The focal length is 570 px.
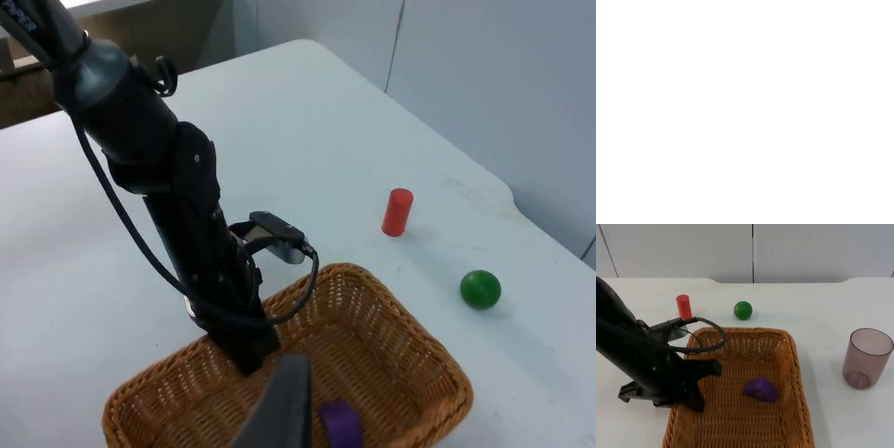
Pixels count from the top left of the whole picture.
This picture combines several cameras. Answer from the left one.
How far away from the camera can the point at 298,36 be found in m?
1.13

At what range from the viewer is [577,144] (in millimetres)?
713

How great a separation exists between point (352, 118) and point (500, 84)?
0.772 feet

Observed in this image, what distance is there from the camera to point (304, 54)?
40.98 inches

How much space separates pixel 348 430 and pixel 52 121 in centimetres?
63.7

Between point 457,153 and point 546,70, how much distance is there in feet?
0.63

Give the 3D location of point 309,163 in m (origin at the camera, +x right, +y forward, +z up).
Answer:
(0.017, 0.831, 0.112)

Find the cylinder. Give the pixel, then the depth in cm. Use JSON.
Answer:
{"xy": [398, 211], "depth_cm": 70.8}

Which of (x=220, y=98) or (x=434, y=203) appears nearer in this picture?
(x=434, y=203)

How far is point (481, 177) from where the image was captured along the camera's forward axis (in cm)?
83.6

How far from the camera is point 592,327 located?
66.3cm

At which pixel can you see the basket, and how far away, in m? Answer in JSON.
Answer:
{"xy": [372, 355], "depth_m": 0.606}

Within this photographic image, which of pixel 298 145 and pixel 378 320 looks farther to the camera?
pixel 298 145

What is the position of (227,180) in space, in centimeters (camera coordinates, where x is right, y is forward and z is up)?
(-9.8, 79.2, 8.3)

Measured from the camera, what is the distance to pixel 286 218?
0.75 m

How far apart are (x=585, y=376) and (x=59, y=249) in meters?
0.61

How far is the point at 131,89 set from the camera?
0.37 meters

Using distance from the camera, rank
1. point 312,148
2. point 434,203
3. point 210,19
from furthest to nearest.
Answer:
point 210,19, point 312,148, point 434,203

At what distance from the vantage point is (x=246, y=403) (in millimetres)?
559

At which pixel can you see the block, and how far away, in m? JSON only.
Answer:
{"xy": [342, 425], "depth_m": 0.519}

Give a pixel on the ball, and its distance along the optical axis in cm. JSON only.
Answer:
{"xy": [482, 288], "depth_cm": 64.5}
